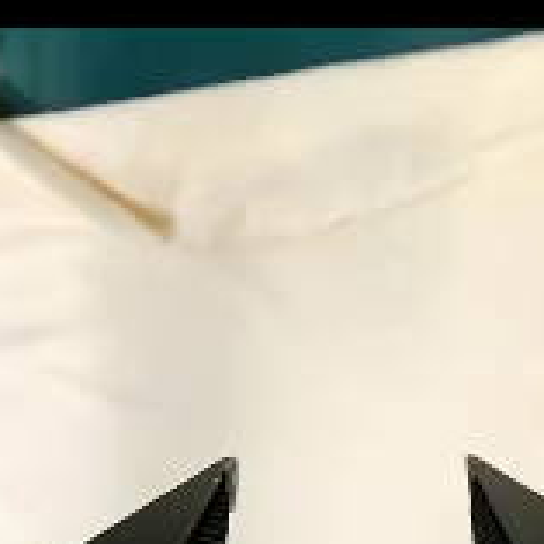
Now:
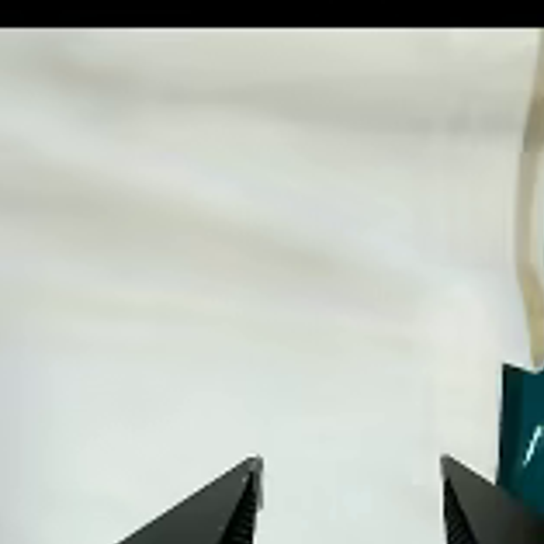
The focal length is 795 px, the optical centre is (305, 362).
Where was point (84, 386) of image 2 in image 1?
[294, 523]
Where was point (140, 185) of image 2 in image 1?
[369, 387]
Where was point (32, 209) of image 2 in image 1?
[285, 390]
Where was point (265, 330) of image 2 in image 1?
[445, 505]
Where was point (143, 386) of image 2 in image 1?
[341, 531]
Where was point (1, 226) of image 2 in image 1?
[259, 398]
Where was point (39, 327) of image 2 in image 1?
[270, 473]
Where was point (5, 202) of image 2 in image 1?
[266, 382]
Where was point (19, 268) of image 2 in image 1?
[264, 429]
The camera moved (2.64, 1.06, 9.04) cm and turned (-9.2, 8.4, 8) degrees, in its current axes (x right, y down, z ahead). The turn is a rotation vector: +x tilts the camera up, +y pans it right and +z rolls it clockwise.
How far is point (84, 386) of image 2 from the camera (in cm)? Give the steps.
Same point in image 1: (294, 523)
Lens distortion: small
Without the rotation = (294, 523) rotated by (9.2, -8.4, -8) degrees = (191, 403)
Parallax in x = 191 - 84 = 107 px
Pixels from centre = 191 - 305 = -114 px
Depth = (focal length * move right - pixels from centre * move ahead) / parallax = (795 * 2.64 - (-114) * 9.04) / 107 = (2098.8 - (-1030.56)) / 107 = 3129.36 / 107 = 29.2 cm
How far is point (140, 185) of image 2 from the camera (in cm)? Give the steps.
Same point in image 1: (369, 387)
Lens distortion: small
Without the rotation = (369, 387) rotated by (9.2, -8.4, -8) degrees = (246, 258)
Parallax in x = 246 - 140 = 106 px
Pixels from centre = 246 - 305 = -59 px
Depth = (focal length * move right - pixels from centre * move ahead) / parallax = (795 * 2.64 - (-59) * 9.04) / 106 = (2098.8 - (-533.36)) / 106 = 2632.16 / 106 = 24.8 cm
